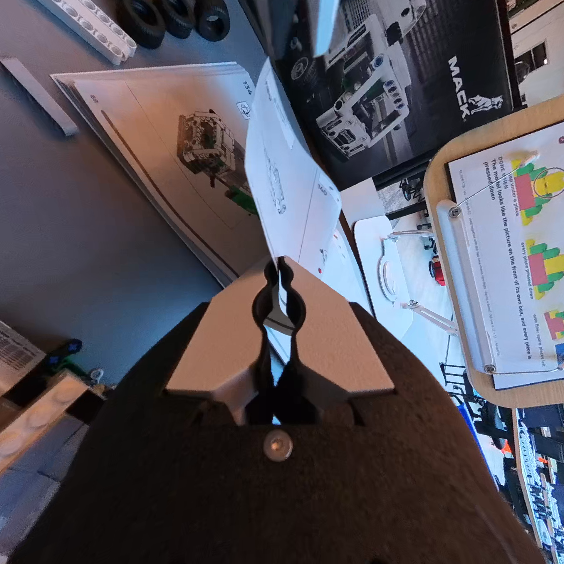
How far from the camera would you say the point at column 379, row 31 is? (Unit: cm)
about 22.7 cm
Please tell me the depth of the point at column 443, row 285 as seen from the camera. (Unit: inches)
about 146.6 in
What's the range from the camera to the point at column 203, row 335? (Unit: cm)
about 8.1 cm
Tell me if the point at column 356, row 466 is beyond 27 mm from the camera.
yes
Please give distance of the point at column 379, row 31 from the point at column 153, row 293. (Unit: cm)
about 31.4 cm
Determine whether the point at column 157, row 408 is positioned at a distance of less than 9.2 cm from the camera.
yes
